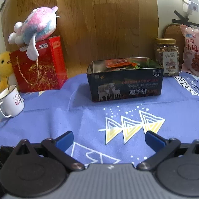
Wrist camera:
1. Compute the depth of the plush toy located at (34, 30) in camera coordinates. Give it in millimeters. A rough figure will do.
270 mm.
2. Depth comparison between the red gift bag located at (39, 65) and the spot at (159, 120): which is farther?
The red gift bag located at (39, 65).
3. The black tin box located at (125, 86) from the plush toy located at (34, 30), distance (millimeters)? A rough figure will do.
335 mm.
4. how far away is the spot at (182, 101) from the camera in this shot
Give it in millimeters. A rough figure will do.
256 mm.
